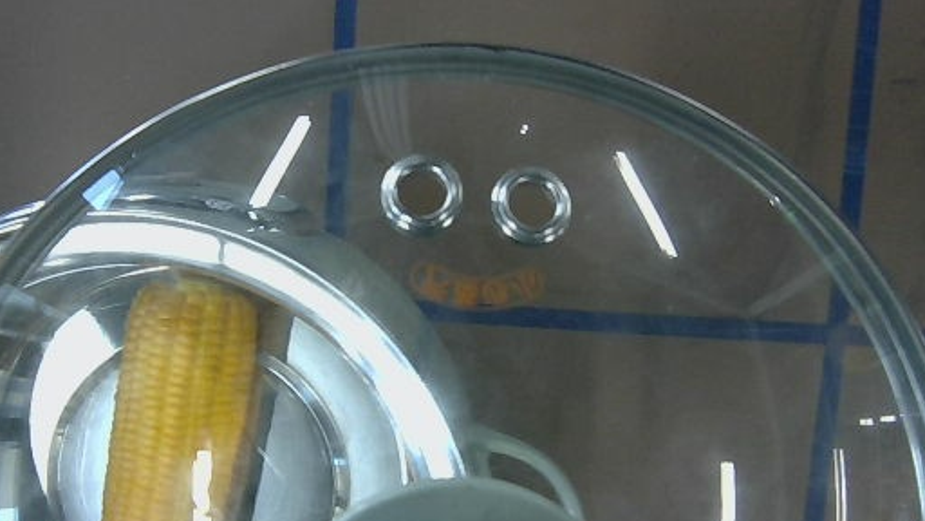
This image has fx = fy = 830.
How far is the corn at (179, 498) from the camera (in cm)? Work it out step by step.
Physical span ≈ 3.7 cm
Edge pixels: (105, 488), (229, 505)
Span in pixels = √((229 − 105)² + (505 − 488)²) = 125 px
Distance = focal length × physical span ÷ span in pixels = 830 × 3.7 ÷ 125 = 24.6 cm
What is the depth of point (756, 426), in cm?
39.4
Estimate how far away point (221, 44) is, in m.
0.394
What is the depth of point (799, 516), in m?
0.380
